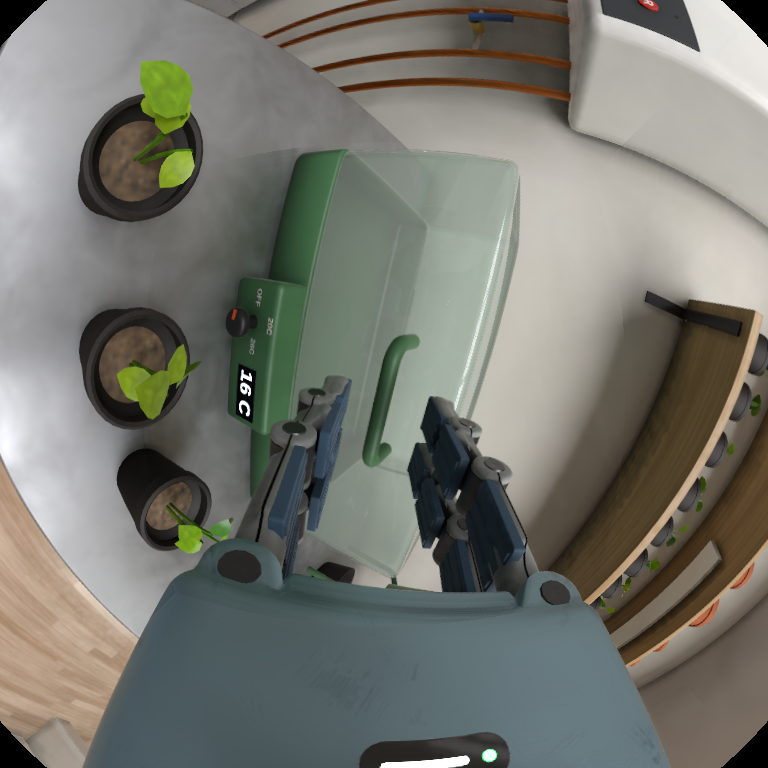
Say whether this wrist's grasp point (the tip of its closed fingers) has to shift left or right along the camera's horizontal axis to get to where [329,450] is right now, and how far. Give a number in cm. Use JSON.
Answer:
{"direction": "left", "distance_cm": 1.7}

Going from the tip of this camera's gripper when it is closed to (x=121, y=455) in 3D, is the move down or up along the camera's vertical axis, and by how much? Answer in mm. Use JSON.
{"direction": "down", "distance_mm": 20}

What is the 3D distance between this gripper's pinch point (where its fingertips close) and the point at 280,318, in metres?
0.121

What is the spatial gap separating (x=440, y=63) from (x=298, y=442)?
0.726 meters

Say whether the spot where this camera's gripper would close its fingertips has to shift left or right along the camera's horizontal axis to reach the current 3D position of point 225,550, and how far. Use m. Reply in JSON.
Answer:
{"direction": "left", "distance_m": 0.027}

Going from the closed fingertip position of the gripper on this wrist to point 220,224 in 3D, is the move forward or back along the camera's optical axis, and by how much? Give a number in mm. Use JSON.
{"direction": "forward", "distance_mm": 32}

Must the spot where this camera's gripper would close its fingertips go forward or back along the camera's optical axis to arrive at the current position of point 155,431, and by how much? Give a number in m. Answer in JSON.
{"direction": "forward", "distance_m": 0.035}

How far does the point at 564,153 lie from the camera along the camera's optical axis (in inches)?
14.01

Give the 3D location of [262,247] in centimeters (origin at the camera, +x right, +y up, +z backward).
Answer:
(-10.0, 11.2, -22.3)

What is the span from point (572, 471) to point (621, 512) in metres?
0.139

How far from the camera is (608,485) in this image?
1.603 feet

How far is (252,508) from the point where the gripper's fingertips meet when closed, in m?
0.088

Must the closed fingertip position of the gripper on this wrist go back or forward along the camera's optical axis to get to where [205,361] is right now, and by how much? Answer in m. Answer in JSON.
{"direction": "forward", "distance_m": 0.064}

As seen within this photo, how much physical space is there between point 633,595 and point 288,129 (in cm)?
115.1

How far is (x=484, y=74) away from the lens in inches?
13.67

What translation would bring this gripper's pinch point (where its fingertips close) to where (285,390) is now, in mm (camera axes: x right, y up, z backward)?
(-78, 25, -92)

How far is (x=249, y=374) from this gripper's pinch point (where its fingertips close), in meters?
0.133

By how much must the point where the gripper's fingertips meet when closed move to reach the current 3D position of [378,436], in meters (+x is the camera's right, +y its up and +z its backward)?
(-0.002, -0.002, -0.037)

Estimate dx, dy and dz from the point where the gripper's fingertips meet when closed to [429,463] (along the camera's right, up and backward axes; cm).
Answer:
(2.4, -0.9, -0.1)

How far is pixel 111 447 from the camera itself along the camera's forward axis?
0.146m
